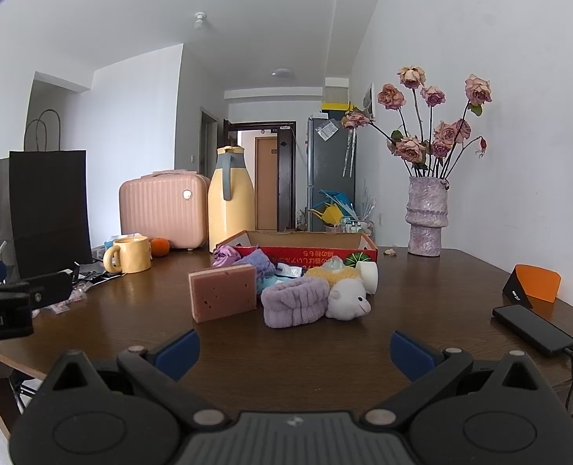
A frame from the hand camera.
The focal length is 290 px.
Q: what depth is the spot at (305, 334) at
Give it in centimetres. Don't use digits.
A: thirty-six centimetres
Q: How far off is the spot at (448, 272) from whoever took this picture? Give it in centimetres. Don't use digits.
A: sixty-three centimetres
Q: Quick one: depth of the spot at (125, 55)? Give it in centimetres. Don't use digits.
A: two hundred sixty-seven centimetres
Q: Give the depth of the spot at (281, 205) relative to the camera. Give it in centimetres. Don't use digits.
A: five hundred six centimetres
